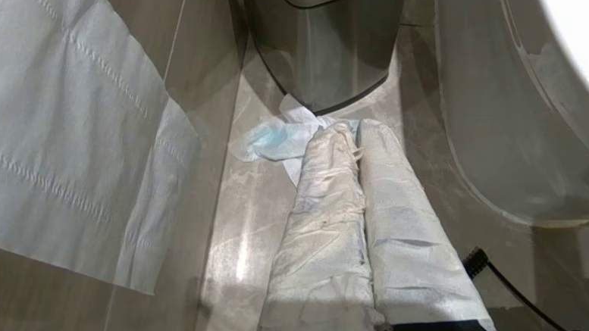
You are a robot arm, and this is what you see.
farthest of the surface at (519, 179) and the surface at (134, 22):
The surface at (519, 179).
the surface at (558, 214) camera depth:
67.0 cm.
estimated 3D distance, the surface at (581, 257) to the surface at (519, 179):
17.6 cm.
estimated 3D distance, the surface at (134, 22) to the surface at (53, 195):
28.8 cm.
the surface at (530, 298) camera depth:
68.4 cm.
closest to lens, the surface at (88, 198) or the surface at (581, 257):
The surface at (88, 198).
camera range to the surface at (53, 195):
17.5 cm.
